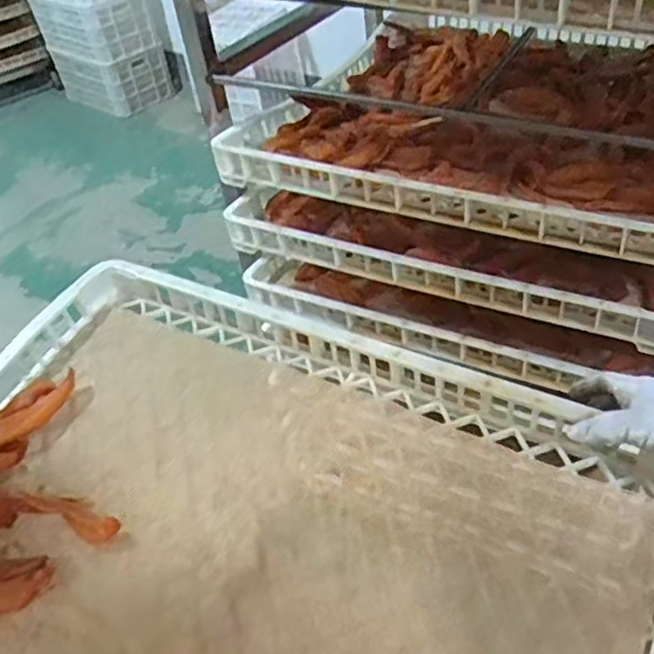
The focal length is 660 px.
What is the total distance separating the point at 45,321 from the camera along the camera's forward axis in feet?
2.456

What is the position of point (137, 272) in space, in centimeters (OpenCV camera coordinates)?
(-21.3, -6.5, 78.4)

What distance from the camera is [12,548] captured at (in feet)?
2.064

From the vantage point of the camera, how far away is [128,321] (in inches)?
30.18

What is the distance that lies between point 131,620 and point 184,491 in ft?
0.376

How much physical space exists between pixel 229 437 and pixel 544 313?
433mm

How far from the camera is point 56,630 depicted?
55.3 centimetres

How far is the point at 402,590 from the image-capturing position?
1.726 feet

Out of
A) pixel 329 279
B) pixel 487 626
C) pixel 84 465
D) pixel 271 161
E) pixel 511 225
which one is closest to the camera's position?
pixel 487 626

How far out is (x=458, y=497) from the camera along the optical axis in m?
0.574

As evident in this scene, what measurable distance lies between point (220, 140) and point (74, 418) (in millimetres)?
425

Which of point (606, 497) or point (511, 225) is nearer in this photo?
point (606, 497)

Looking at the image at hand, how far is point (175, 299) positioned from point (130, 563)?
11.73 inches

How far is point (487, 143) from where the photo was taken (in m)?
0.906

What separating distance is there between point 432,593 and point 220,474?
21.6 cm

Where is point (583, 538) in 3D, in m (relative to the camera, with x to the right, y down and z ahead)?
(0.207, 0.170, 0.527)

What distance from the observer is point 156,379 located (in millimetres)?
720

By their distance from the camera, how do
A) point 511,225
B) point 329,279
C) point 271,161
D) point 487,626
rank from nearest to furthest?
point 487,626 → point 511,225 → point 271,161 → point 329,279

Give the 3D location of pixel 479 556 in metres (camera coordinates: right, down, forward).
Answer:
(0.124, 0.182, 0.533)

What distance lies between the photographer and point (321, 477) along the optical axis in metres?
0.578

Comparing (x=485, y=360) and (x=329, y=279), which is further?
(x=329, y=279)

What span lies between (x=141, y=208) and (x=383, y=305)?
1.721m

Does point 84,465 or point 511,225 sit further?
point 511,225
